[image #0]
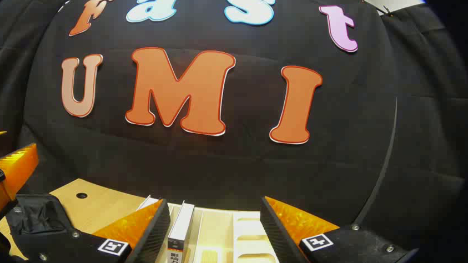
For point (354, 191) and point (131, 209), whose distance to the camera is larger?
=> Point (354, 191)
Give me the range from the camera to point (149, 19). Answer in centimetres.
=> 51.2 cm
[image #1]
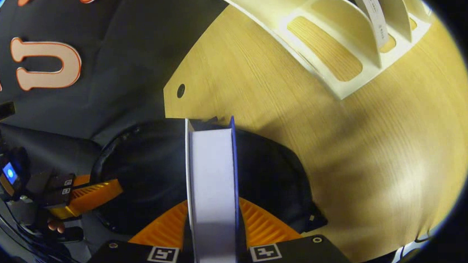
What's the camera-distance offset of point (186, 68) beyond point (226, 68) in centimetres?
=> 17.8 cm
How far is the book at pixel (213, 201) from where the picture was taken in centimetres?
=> 11.6 cm
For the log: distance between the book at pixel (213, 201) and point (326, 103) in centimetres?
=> 23.3 cm
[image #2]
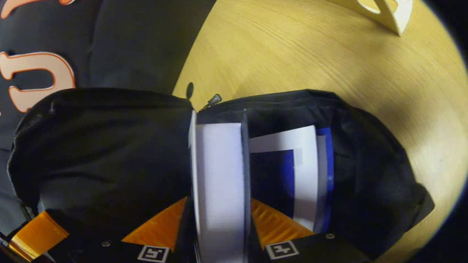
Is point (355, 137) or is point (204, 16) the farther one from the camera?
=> Point (204, 16)
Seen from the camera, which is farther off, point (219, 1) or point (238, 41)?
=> Point (219, 1)
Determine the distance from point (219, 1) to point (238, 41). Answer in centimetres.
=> 23.2 cm
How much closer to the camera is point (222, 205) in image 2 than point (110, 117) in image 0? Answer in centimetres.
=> 47.7 cm
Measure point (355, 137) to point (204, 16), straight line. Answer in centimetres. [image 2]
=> 54.2 cm
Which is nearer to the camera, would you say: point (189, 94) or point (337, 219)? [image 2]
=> Point (337, 219)
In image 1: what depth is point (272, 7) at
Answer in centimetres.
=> 26.1 cm
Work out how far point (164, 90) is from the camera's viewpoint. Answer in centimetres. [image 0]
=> 56.4 cm
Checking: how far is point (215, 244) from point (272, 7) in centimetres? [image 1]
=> 40.7 cm
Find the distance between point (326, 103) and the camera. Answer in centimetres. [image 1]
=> 25.0 cm
